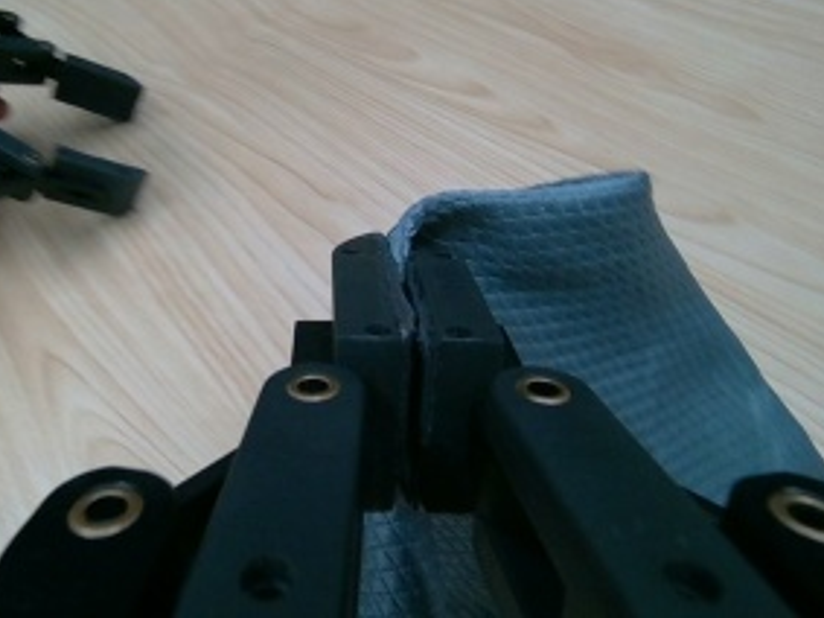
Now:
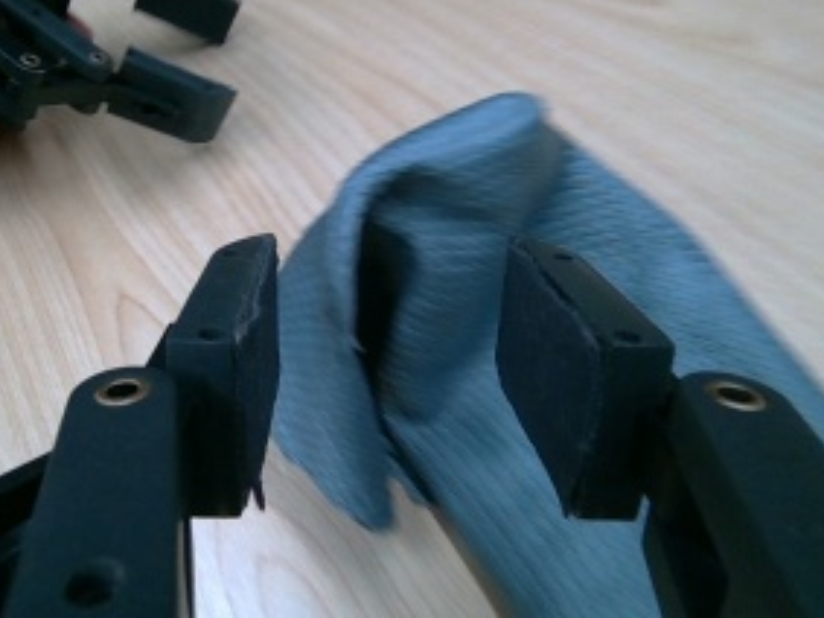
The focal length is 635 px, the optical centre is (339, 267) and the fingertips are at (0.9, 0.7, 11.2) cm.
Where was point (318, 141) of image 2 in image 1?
[214, 216]
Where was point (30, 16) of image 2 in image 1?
out of view
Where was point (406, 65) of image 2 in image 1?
[287, 149]
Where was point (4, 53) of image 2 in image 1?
out of view
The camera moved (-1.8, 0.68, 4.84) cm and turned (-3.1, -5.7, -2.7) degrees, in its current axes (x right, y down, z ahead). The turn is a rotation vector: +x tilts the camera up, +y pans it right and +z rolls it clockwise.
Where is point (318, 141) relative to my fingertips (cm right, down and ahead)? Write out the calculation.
Same point in image 1: (214, 216)
Lens distortion: small
Without the rotation = (214, 216) rotated by (3.1, 5.7, 2.7) degrees = (281, 178)
Parallax in x = 281 - 318 = -37 px
Pixels from centre = 281 - 339 = -58 px
Depth = (focal length * move right - pixels from centre * move ahead) / parallax = (635 * (-1.8) - (-58) * 4.84) / (-37) = (-1143 - (-280.72)) / (-37) = -862.28 / (-37) = 23.3 cm
Right of the camera = (x - centre x) * depth / focal length = (318 - 339) * 23.3 / 635 = -0.8 cm
Down from the camera = (y - centre y) * depth / focal length = (141 - 267) * 23.3 / 635 = -4.6 cm
From the fingertips = (right, down, depth) - fingertips = (-0.8, -4.6, 23.3) - (0.9, 0.7, 11.2) = (-1.7, -5.3, 12.1) cm
Between the fingers? no
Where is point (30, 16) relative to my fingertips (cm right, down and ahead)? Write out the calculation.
Same point in image 1: out of view, so can't triangulate
Estimated depth ≈ 19.4 cm
Right of the camera = (x - centre x) * depth / focal length = (30 - 339) * 19.4 / 635 = -9.4 cm
Down from the camera = (y - centre y) * depth / focal length = (16 - 267) * 19.4 / 635 = -7.7 cm
From the fingertips = (right, down, depth) - fingertips = (-9.4, -7.7, 19.4) - (0.9, 0.7, 11.2) = (-10.3, -8.4, 8.2) cm
Between the fingers? no
